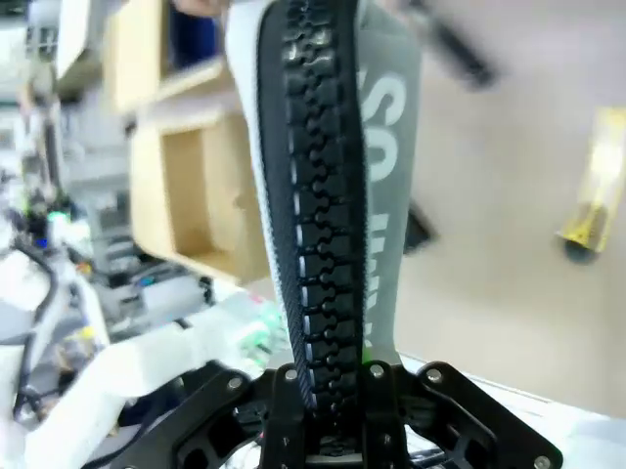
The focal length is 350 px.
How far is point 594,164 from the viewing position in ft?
0.786

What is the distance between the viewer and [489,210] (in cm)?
31.9

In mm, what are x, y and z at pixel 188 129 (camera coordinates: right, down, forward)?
(-209, -187, 551)

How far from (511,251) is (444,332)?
125 mm

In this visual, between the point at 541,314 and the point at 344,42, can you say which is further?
the point at 541,314

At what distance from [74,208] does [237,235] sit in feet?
6.889

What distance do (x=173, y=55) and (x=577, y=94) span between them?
20.74 inches

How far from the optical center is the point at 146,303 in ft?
7.203

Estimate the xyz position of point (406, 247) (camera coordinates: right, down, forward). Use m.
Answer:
(0.100, 0.007, 0.374)

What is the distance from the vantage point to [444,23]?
0.295 metres

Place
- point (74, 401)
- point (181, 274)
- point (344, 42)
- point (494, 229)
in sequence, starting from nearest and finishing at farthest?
point (344, 42) < point (494, 229) < point (74, 401) < point (181, 274)

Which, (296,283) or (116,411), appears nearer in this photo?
(296,283)

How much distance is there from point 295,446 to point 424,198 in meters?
0.324

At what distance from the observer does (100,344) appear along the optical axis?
2.067 meters

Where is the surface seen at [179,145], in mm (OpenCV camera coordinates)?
(-225, -161, 556)

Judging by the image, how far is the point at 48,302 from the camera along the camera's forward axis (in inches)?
25.39

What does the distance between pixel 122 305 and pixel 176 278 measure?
0.431m

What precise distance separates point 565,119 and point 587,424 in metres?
0.424

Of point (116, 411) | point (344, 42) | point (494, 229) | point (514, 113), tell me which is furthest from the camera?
point (116, 411)

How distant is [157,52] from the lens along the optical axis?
0.498 meters

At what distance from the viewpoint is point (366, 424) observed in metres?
0.084

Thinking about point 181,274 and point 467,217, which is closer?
point 467,217

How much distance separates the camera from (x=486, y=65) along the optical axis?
28.2 centimetres
